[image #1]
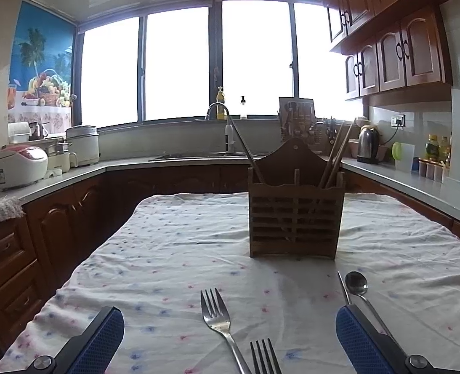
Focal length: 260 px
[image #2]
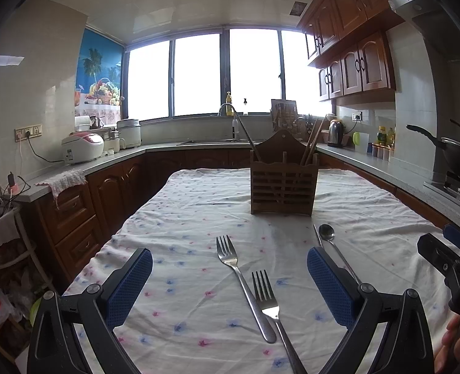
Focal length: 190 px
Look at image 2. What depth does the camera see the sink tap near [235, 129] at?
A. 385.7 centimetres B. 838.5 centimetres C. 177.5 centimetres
C
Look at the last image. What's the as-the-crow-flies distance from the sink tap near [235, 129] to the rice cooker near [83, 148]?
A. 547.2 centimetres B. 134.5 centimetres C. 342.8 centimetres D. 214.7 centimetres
B
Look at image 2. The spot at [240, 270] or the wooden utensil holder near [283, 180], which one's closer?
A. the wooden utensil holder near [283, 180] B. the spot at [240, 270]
B
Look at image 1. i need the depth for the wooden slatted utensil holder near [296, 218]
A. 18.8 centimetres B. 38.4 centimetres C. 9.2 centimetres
B
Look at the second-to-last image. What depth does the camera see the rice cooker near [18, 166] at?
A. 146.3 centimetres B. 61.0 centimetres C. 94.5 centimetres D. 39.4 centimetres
C
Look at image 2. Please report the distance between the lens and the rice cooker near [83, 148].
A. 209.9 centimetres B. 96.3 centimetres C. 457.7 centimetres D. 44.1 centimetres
B
